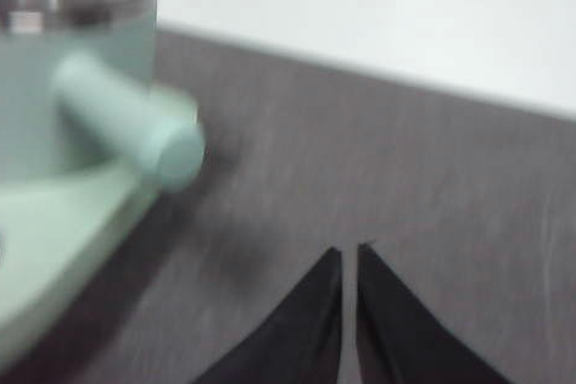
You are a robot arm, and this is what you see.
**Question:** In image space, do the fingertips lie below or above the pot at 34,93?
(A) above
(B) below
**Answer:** (B) below

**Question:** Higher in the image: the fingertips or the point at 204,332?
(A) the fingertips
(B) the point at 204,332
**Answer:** (A) the fingertips

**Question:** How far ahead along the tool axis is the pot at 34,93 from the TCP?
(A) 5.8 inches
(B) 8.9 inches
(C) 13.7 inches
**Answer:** (A) 5.8 inches

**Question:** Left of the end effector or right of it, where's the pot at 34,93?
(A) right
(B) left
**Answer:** (B) left

